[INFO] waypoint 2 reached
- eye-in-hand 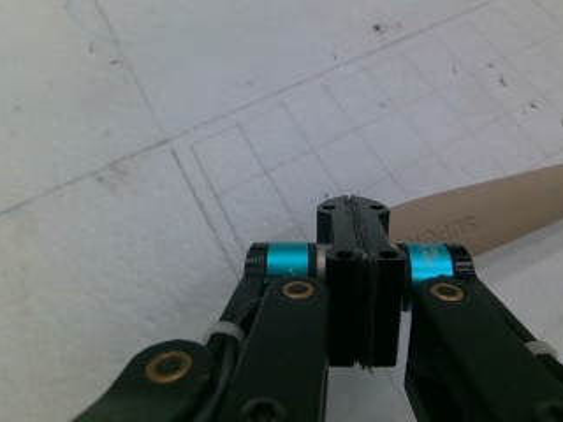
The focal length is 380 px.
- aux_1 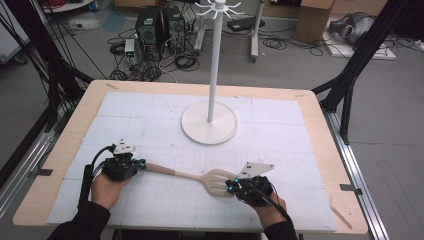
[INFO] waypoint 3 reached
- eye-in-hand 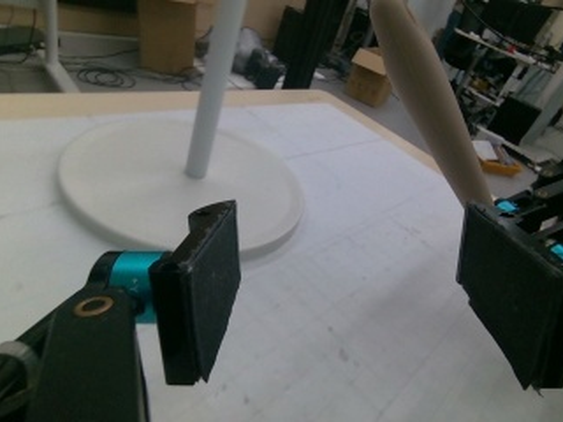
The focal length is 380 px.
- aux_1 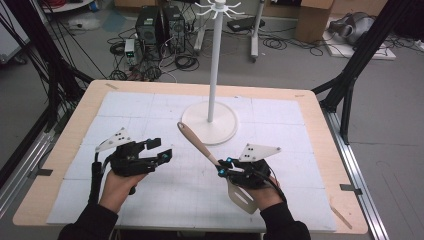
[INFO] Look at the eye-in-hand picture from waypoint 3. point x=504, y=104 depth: 3.159 m
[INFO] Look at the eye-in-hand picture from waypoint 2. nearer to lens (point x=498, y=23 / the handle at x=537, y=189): The handle at x=537, y=189
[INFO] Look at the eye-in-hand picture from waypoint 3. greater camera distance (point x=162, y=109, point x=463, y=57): Point x=463, y=57
